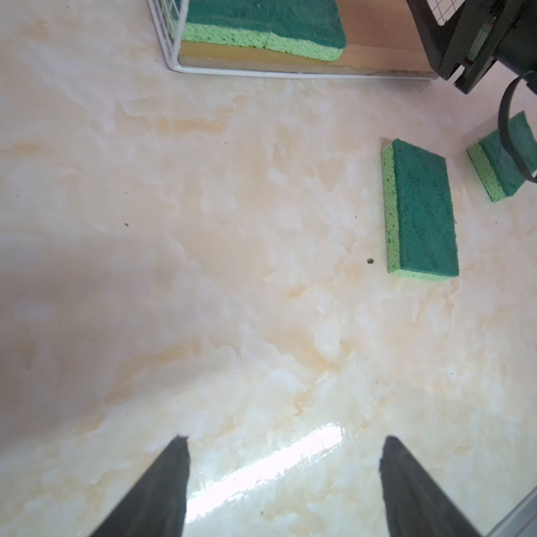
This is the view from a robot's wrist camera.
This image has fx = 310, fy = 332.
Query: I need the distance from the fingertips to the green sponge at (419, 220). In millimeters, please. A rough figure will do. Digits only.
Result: 242
